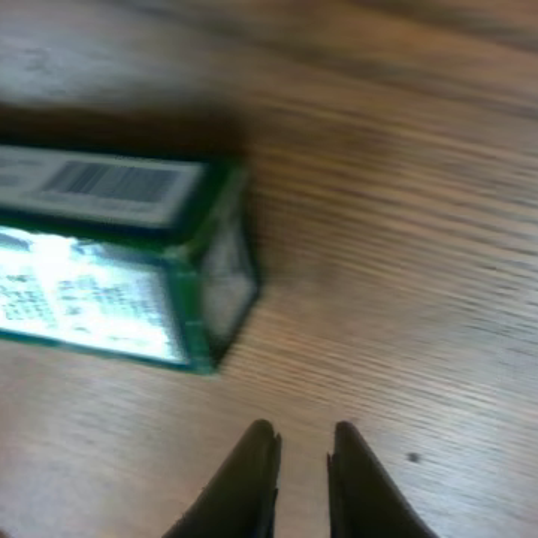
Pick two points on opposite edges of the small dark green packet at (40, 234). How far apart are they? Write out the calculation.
True span ≈ 3.8 cm
Edge pixels: (32, 340), (48, 150)
Apparent span = √((48 - 32)² + (340 - 150)²) = 191 px
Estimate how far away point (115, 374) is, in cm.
14.6
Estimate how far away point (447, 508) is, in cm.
14.5
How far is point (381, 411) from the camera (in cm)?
12.5
